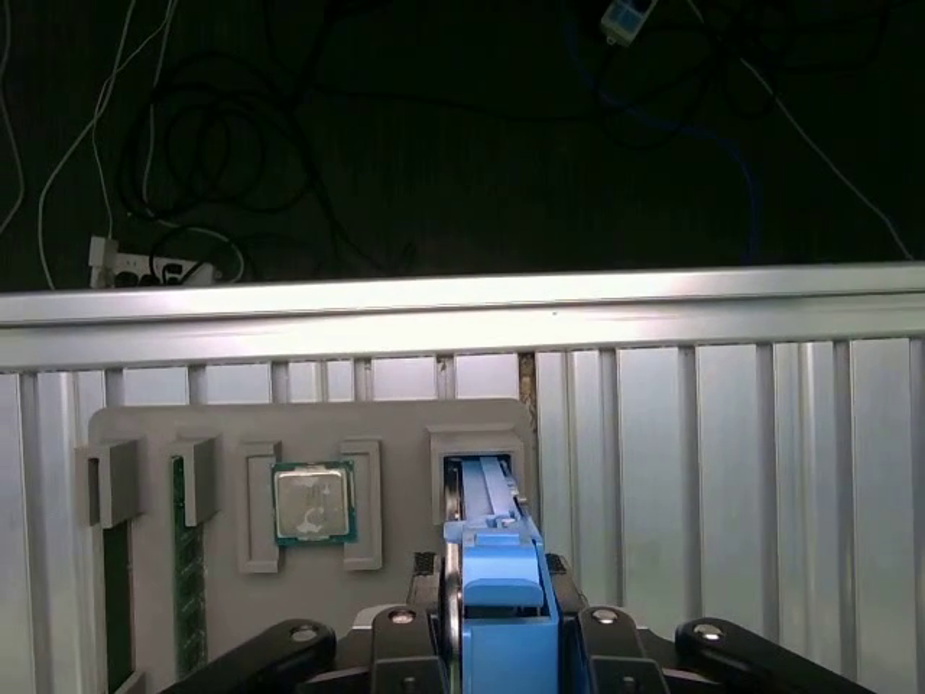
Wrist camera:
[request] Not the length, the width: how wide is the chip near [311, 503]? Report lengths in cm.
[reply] 3.6 centimeters or so.
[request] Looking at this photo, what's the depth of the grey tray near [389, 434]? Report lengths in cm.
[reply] 26.6 centimeters from the camera.
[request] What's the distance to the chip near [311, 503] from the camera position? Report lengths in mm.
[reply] Estimated at 254 millimeters.
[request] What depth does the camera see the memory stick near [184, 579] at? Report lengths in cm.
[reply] 24.5 centimeters or so.
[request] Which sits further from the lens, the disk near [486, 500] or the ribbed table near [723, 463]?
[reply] The ribbed table, I'd say.
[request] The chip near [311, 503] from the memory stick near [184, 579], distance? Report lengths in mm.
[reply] Somewhere around 62 millimeters.
